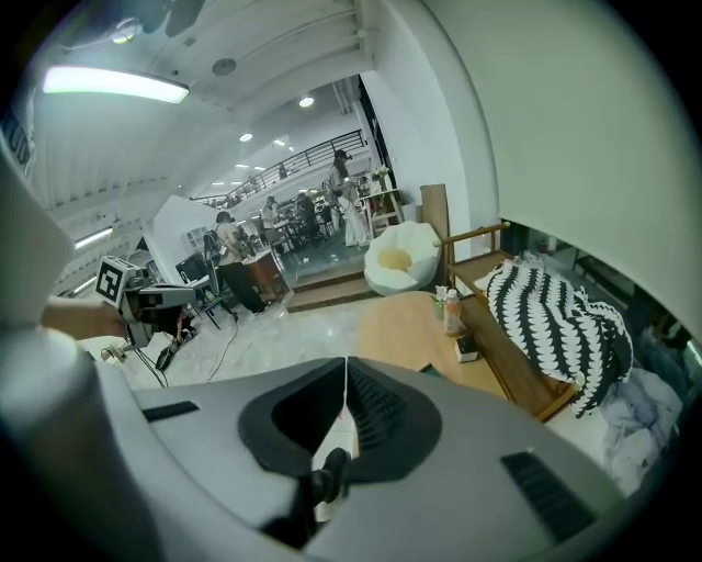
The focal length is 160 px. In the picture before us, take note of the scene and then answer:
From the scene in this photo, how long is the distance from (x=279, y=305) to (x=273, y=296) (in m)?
0.18

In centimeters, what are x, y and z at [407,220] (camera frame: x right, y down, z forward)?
(77.6, -79.6, 209.4)

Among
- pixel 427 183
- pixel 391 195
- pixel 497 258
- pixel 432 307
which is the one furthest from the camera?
pixel 391 195

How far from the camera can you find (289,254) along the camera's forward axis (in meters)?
4.05

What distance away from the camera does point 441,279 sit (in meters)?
1.55

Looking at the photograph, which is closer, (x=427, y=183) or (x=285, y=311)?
(x=427, y=183)

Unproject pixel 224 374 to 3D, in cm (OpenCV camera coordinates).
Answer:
(-135.6, 103.4, 141.2)

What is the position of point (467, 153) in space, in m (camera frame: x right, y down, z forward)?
(0.686, -0.733, 0.706)

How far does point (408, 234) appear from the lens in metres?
1.74

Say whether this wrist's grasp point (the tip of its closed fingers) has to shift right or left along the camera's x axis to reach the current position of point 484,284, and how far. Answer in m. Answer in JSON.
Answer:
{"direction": "right", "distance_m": 0.507}

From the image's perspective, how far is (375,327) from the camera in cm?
84.5

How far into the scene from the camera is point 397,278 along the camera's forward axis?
1528 mm

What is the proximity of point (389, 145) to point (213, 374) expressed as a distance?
4.10 metres

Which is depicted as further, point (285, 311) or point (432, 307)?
point (285, 311)

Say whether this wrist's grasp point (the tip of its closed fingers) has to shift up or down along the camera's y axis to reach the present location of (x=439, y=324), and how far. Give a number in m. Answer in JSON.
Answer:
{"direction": "down", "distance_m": 0.157}

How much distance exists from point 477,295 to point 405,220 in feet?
6.03

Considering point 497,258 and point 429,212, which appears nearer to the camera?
point 497,258

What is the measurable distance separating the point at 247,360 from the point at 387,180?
8.861 feet

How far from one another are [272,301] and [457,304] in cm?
259.1

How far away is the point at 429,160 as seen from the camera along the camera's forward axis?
1187 millimetres

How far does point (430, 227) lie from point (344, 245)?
6.132 feet

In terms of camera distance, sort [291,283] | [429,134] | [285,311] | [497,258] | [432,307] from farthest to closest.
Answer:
1. [291,283]
2. [285,311]
3. [429,134]
4. [432,307]
5. [497,258]

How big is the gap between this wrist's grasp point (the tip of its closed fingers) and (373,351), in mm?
679

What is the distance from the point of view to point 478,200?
821 millimetres

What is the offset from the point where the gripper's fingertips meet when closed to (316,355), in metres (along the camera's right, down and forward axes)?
(-0.285, 0.618, 1.287)

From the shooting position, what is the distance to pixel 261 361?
1.48 m

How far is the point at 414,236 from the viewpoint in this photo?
1.67 metres
